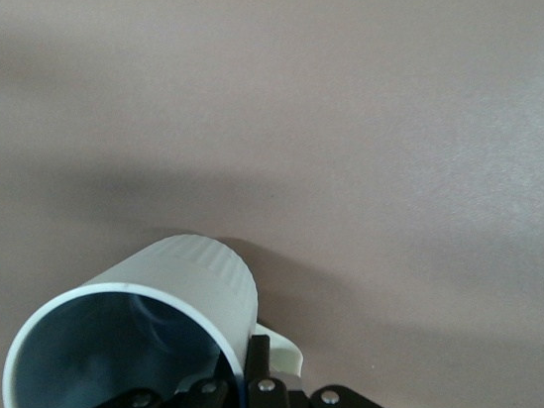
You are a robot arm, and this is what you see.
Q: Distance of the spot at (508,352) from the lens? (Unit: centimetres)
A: 21.1
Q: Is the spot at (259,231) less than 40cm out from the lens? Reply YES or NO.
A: YES
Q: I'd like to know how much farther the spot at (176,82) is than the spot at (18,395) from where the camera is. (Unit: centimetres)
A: 8.5
